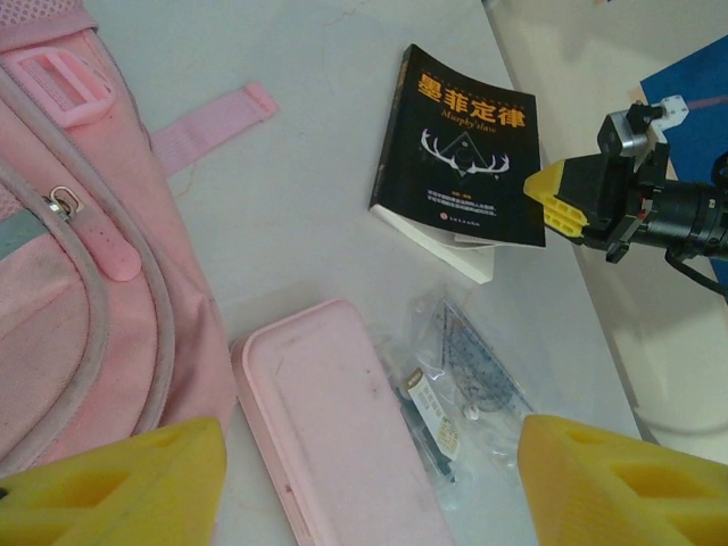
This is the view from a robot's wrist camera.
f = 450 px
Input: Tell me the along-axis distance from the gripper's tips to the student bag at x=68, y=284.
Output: 0.082 m
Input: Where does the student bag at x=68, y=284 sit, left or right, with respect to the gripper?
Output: left
